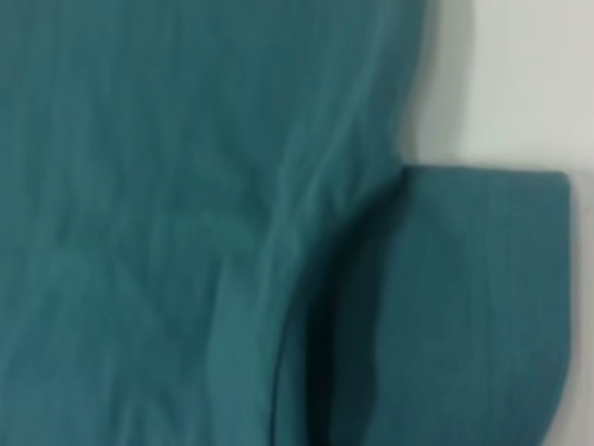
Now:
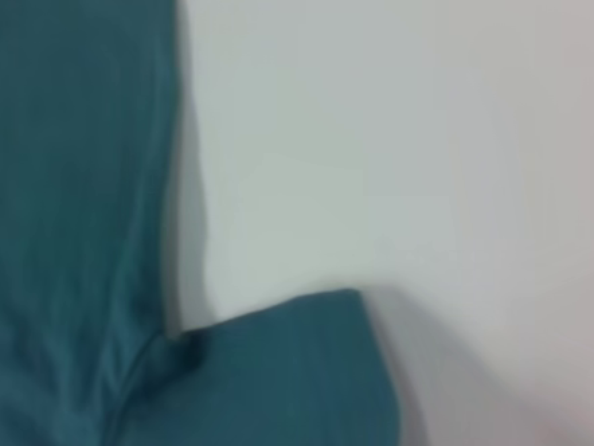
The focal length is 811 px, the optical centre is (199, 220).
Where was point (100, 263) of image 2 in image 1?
[338, 99]
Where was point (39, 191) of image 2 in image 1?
[263, 31]
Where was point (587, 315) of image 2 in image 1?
out of view
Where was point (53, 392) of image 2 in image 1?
[291, 238]
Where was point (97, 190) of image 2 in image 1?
[331, 21]
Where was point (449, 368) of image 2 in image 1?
out of view
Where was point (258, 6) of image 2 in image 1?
out of view
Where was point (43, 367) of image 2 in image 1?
[278, 213]
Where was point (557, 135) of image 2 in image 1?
out of view
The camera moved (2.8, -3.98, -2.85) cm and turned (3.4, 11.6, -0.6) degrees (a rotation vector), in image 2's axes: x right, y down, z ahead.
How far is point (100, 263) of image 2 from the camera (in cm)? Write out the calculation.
Match in image 1: (338, 99)
Lens distortion: small
With the camera's turn undone = (338, 99) rotated by (-3.4, -11.6, 0.6) degrees = (173, 150)
Parallax in y = 150 - 263 = -113 px
Pixels from centre = 150 - 220 = -70 px
Depth = (focal length * move down - pixels from centre * move ahead) / parallax = (811 * (-3.98) - (-70) * (-2.85)) / (-113) = (-3227.78 - 199.5) / (-113) = -3427.28 / (-113) = 30.3 cm
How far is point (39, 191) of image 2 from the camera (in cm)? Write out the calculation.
Match in image 1: (263, 31)
Lens distortion: small
With the camera's turn undone = (263, 31) rotated by (-3.4, -11.6, 0.6) degrees = (100, 80)
Parallax in y = 80 - 191 = -111 px
Pixels from centre = 80 - 220 = -140 px
Depth = (focal length * move down - pixels from centre * move ahead) / parallax = (811 * (-3.98) - (-140) * (-2.85)) / (-111) = (-3227.78 - 399) / (-111) = -3626.78 / (-111) = 32.7 cm
